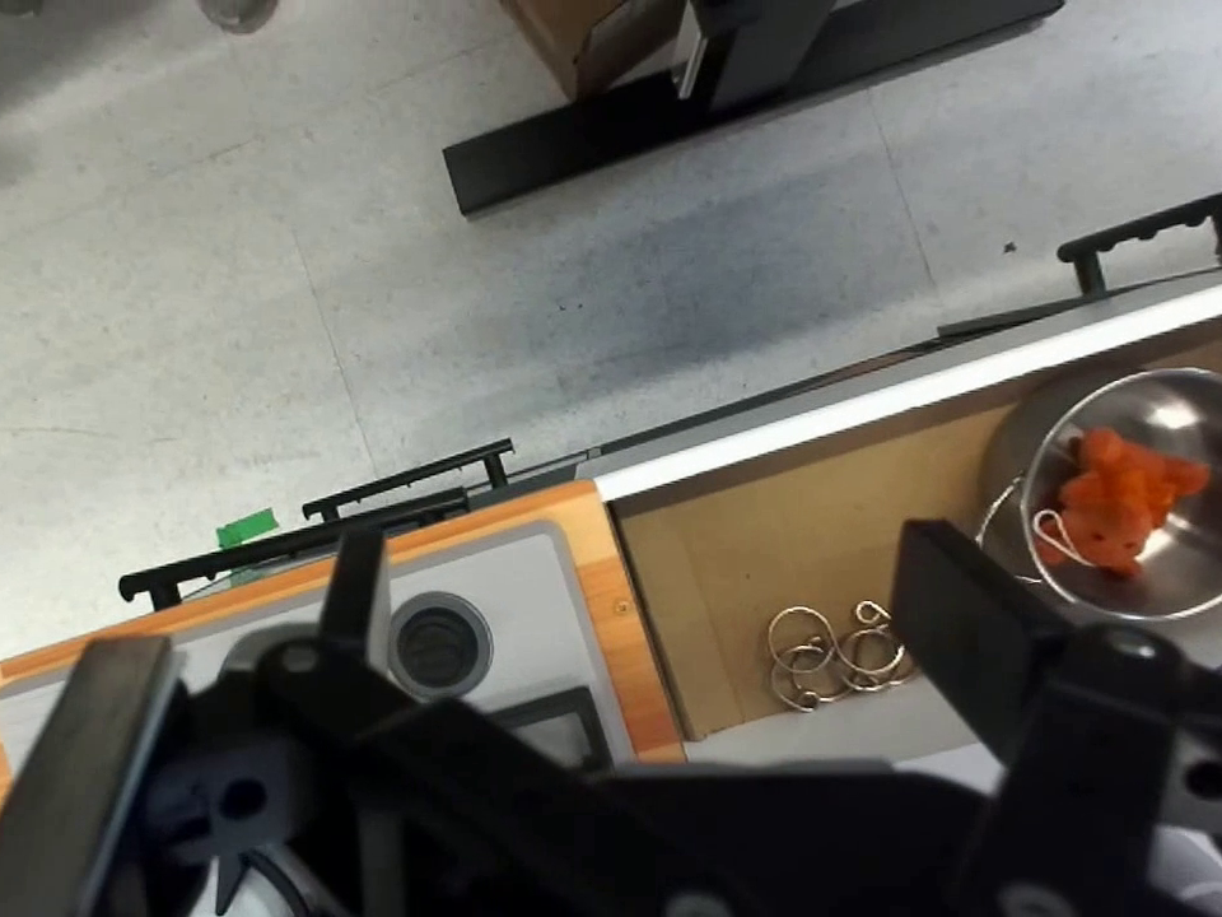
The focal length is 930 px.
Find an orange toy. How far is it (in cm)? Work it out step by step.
Location: (1119, 501)
Edges: (1096, 564), (1149, 448)
Apparent size = sqrt((1149 - 1096)^2 + (564 - 448)^2) = 128 px
Real size: about 6.0 cm
Distance from the camera = focal length * real size / apparent size = 930 * 6.0 / 128 = 43.6 cm
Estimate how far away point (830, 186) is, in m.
0.952
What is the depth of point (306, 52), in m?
1.004
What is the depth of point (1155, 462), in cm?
44.2
